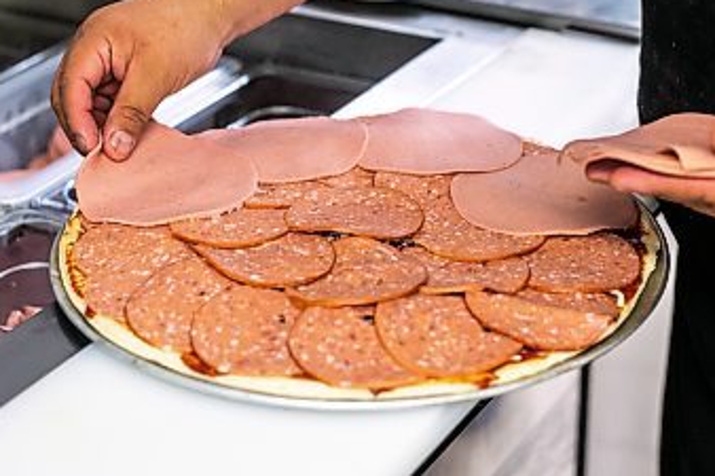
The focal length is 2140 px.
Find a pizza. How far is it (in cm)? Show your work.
Location: (354, 259)
Edge pixels: (58, 254), (658, 263)
Size in the image = √((658 - 58)² + (263 - 254)²) = 600 px
Physical size ≈ 36.7 cm
Distance = focal length × physical size / size in the image = 2140 × 36.7 / 600 = 130.9 cm
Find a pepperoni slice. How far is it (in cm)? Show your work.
Location: (441, 337)
Edge pixels: (375, 316), (508, 358)
Size in the image = √((508 - 375)² + (358 - 316)²) = 139 px
Physical size ≈ 8.0 cm
Distance = focal length × physical size / size in the image = 2140 × 8.0 / 139 = 123.2 cm
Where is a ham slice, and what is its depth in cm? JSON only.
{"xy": [665, 149], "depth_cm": 117.3}
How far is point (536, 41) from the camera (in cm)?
172.9
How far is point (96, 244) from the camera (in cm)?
133.2
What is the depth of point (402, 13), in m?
1.810
